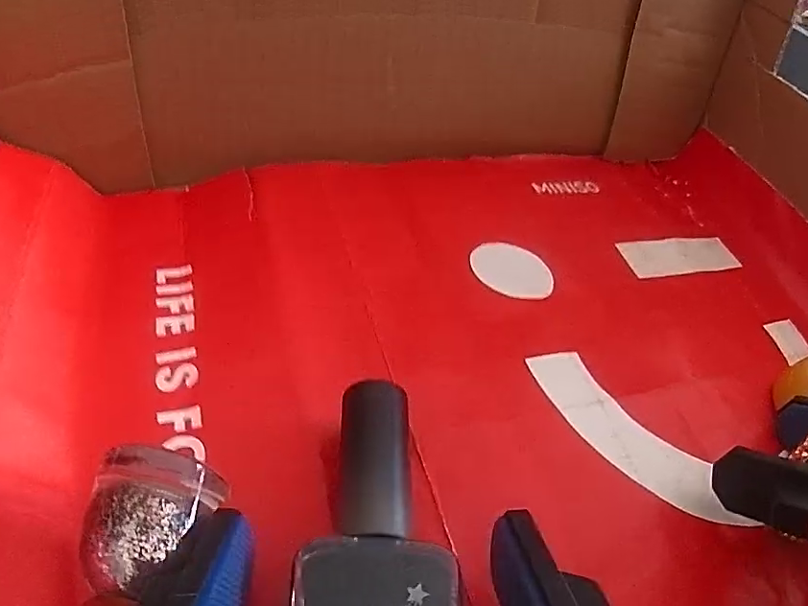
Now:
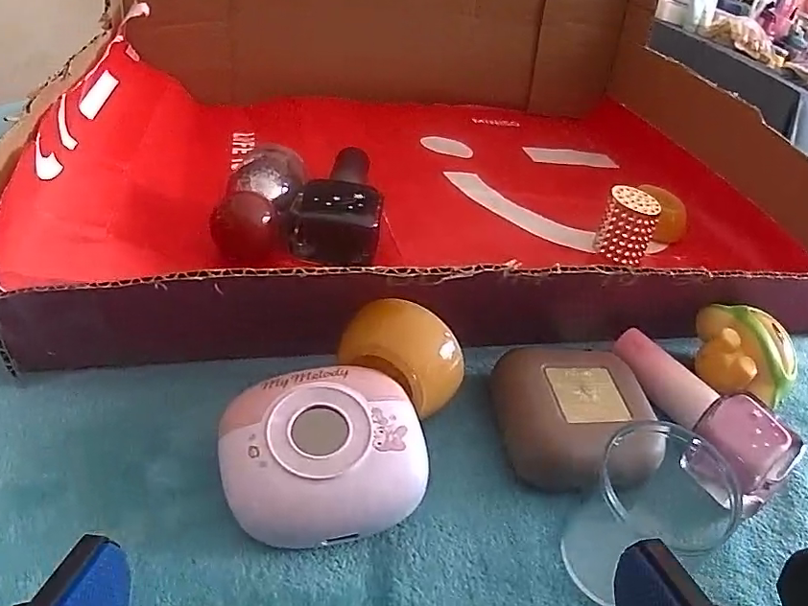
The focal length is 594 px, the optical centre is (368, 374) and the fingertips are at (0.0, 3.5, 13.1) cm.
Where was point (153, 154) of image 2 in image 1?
[21, 370]
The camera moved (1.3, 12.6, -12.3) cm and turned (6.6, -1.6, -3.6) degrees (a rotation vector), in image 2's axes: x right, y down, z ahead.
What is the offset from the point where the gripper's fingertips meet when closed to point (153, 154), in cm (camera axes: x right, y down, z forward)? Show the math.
Same point in image 1: (21, 370)
Lens distortion: too large to triangulate
Estimated depth ≈ 26.8 cm
Right of the camera ≈ -10.7 cm
Down from the camera ≈ -11.0 cm
From the fingertips = (right, down, depth) - fingertips = (-10.7, -11.0, 26.8) - (0.0, 3.5, 13.1) = (-10.7, -14.5, 13.7) cm
Is that point where the fingertips would close? no
